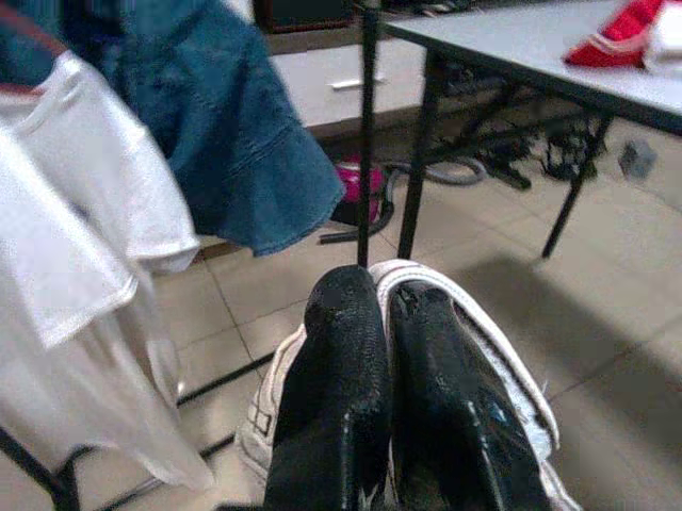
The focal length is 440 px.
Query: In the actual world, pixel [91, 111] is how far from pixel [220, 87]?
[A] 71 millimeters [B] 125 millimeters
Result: B
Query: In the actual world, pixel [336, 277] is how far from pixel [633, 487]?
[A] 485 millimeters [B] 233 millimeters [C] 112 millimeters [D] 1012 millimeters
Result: D
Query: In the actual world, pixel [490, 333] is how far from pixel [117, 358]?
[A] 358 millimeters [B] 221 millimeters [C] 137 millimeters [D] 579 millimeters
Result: D
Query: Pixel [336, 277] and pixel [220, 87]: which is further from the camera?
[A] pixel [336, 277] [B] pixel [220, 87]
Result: B
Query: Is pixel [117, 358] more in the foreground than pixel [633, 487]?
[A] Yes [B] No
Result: A
